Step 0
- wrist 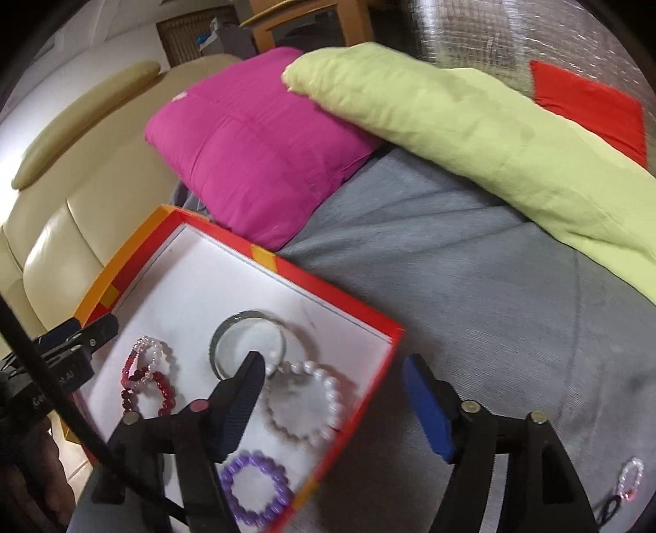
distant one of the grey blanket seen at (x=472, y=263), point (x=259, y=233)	point (x=259, y=233)
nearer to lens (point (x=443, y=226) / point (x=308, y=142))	point (x=443, y=226)
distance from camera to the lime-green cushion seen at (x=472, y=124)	18.0 cm
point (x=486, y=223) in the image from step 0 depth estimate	23.3 cm
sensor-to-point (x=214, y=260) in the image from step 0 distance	22.9 cm
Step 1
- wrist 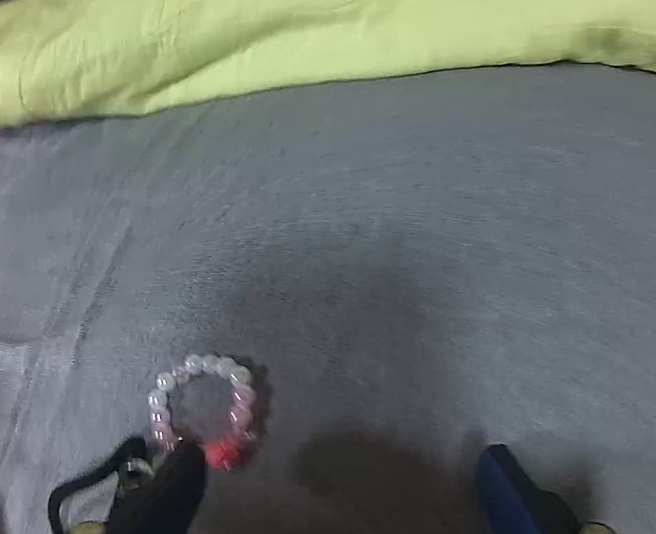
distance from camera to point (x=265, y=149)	24.3 cm
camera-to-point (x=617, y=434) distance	11.0 cm
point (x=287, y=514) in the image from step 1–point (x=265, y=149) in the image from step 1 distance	19.3 cm
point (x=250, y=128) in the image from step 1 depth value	26.3 cm
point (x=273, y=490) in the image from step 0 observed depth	12.9 cm
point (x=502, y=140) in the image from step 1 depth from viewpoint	20.3 cm
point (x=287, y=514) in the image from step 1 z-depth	12.2 cm
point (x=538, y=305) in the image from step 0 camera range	17.0 cm
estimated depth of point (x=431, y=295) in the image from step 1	15.8 cm
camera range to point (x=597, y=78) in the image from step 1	22.6 cm
